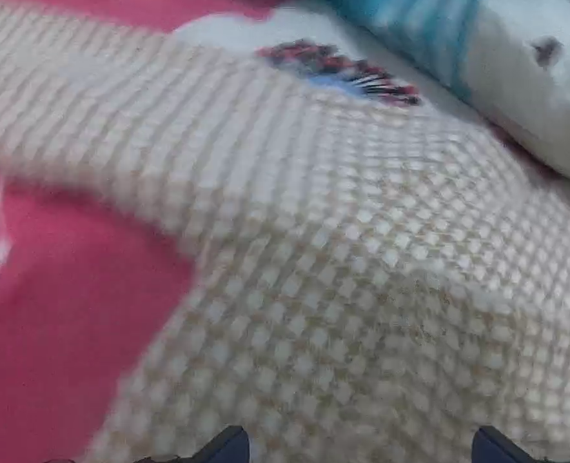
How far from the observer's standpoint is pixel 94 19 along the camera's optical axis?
0.964ft

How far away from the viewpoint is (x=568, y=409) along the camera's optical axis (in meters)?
0.18

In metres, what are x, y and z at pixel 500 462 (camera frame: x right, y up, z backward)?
(0.049, -0.052, -0.093)

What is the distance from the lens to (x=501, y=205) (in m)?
0.24

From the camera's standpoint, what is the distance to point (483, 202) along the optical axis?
0.786ft

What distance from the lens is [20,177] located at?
215mm

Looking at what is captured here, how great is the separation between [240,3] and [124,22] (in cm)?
8.9

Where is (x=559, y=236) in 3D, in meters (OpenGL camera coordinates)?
(0.156, 0.002, -0.245)

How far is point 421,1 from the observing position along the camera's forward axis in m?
0.30

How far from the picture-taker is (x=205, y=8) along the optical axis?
326mm

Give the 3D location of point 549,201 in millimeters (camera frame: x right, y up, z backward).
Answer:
(162, 24, -267)

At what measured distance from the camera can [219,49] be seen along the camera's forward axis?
299 millimetres

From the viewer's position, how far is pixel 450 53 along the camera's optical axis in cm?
30.2
